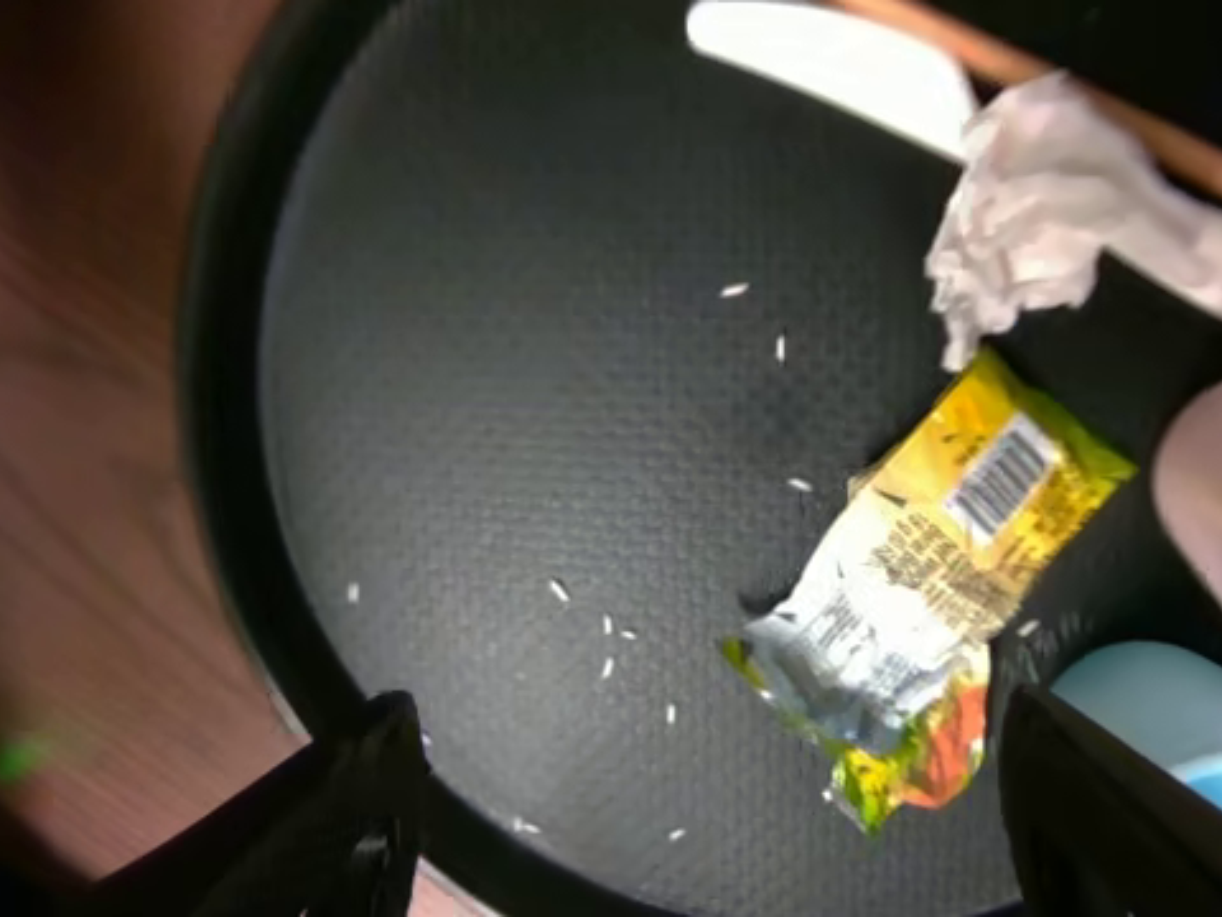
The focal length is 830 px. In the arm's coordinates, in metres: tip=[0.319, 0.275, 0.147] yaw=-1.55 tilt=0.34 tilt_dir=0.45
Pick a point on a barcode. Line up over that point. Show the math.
Barcode: pixel (1001, 477)
Where the gripper would land: (788, 513)
Offset right in the picture ≈ 0.056 m
Offset up in the picture ≈ 0.016 m
Picture right, in the arm's axes = (cos(yaw), sin(yaw)) = (cos(-1.55), sin(-1.55)) = (0.021, -1.000)
Picture up, in the arm's axes = (-sin(yaw), cos(yaw)) = (1.000, 0.021)
Move = offset right · picture right + offset up · picture up = 0.056 · (0.021, -1.000) + 0.016 · (1.000, 0.021) = (0.017, -0.056) m
Goal = tip + move = (0.319, 0.275) + (0.017, -0.056) = (0.336, 0.219) m
Length of the move = √(0.017² + (-0.056)²) = 0.059 m
Lined up before the move (within 0.02 m)? 0.059 ≥ 0.02, so no
